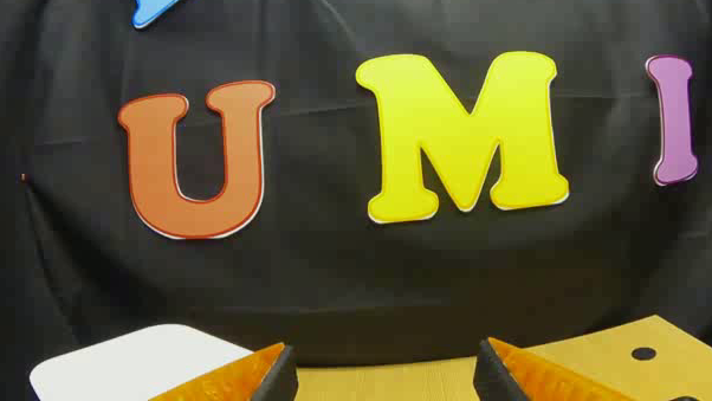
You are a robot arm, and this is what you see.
Query: How distant is the black cloth wall at [394, 254] from point [668, 275]? Report lengths in millimeters. Format: JSON
Result: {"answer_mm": 630}
Query: How distant is point [620, 53] from point [234, 330]? Report lengths in millimeters. Format: JSON
Result: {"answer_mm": 980}
Query: How distant is point [369, 228] from point [569, 91]? Report lengths in millimeters. Format: JSON
Result: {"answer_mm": 465}
